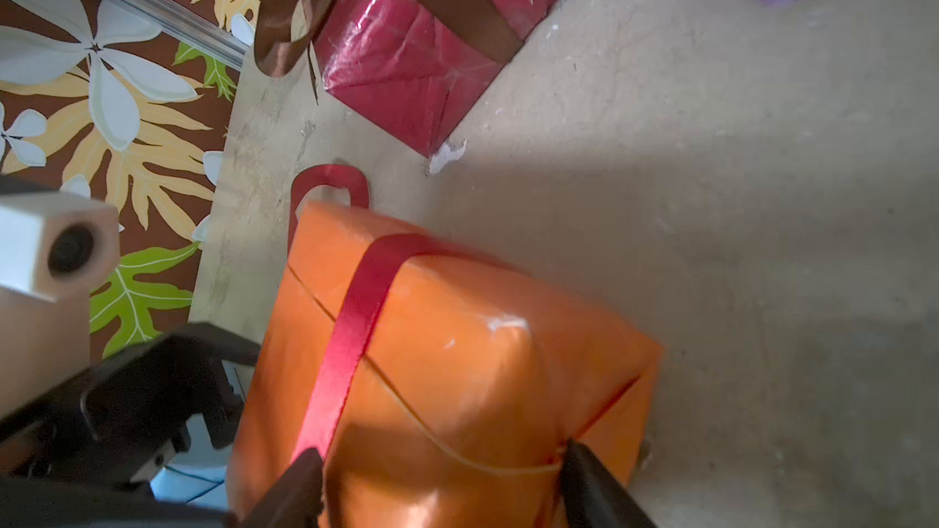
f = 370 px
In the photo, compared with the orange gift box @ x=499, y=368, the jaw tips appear lower.
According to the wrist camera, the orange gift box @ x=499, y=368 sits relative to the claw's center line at 1.4 inches up.
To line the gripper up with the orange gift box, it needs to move 0.4 inches right.
